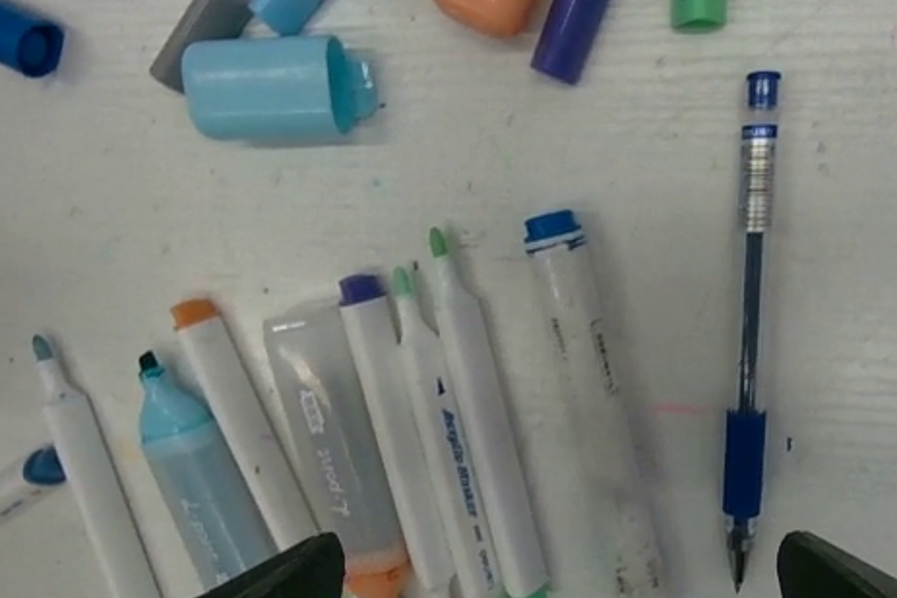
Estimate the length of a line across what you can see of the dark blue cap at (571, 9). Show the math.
Physical span ~ 1.2 cm
Edges: (552, 2), (601, 20)
Apparent span = sqrt((601 - 552)**2 + (20 - 2)**2) = 52 px
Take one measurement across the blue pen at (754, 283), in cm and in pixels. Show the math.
Physical span ~ 13.9 cm
Edges: (737, 591), (766, 73)
Apparent span = sqrt((766 - 737)**2 + (591 - 73)**2) = 519 px
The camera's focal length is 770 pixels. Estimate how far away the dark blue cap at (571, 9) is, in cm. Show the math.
Depth = focal length * physical span / apparent span = 770 * 1.2 / 52 = 17.8 cm
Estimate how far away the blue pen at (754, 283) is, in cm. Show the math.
Depth = focal length * physical span / apparent span = 770 * 13.9 / 519 = 20.6 cm
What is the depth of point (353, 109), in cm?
19.5
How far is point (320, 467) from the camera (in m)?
0.216
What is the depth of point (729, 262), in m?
0.197
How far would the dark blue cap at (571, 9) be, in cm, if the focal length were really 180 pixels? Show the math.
Depth = focal length * physical span / apparent span = 180 * 1.2 / 52 = 4.2 cm
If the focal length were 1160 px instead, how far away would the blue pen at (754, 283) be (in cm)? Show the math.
Depth = focal length * physical span / apparent span = 1160 * 13.9 / 519 = 31.1 cm
